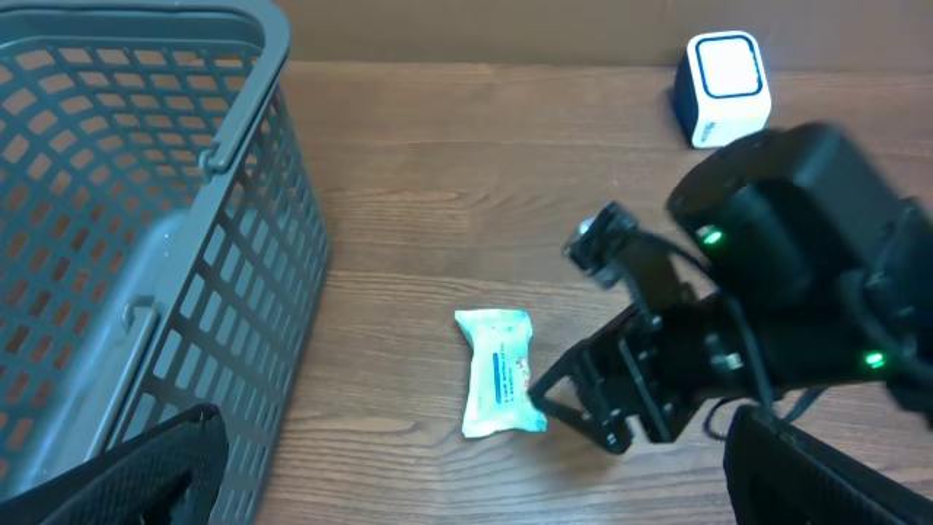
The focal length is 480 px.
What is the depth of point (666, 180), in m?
0.592
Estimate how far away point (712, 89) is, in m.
0.573
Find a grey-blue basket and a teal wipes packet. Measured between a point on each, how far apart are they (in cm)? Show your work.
Grey-blue basket: at (150, 203), depth ≈ 54.7 cm
Teal wipes packet: at (497, 328), depth ≈ 47.6 cm
Difference in the image plane ≈ 42.2 cm
Depth difference = 54.7 - 47.6 = 7.1 cm
Total distance = √(difference in the image plane² + depth difference²) = √(42.2² + 7.1²) = 42.8 cm
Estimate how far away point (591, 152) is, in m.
0.622
